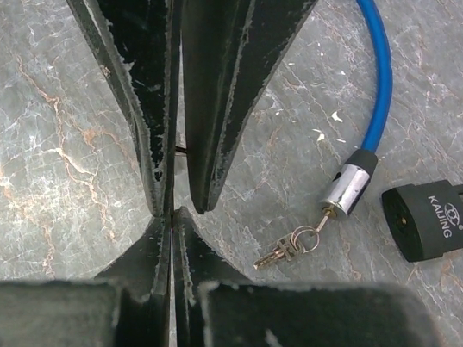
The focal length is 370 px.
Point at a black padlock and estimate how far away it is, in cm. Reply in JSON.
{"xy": [433, 230], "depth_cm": 27.0}
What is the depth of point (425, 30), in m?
0.357
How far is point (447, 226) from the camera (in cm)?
27.2
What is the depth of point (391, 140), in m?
0.321
